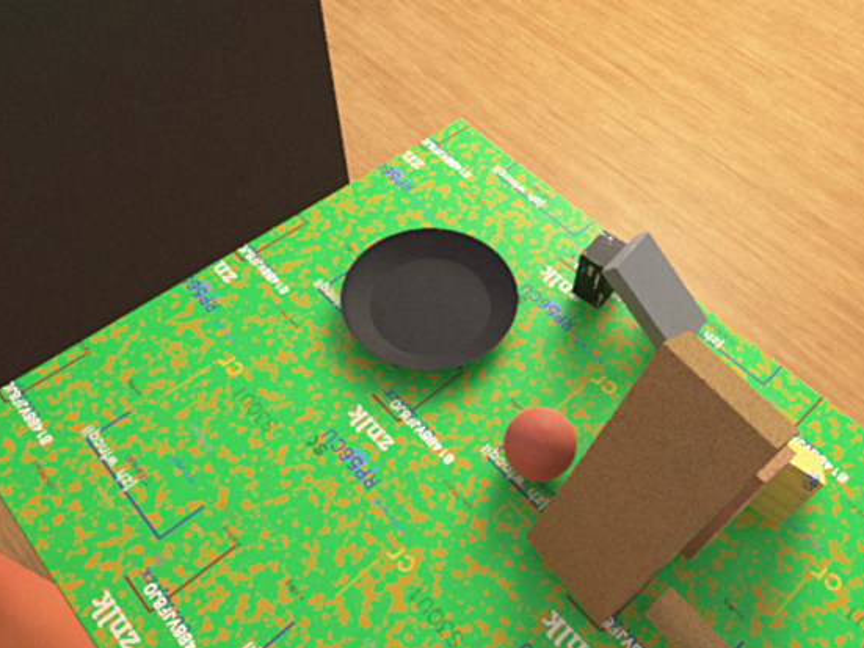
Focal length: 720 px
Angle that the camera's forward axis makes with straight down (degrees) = 35
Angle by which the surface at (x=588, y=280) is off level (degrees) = 90
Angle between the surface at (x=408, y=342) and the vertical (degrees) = 89
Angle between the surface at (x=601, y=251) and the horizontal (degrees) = 0
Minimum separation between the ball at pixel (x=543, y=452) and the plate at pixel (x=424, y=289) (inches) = 3.1
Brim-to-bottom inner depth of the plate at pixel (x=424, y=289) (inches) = 0.7
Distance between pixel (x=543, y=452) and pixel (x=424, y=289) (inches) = 9.9
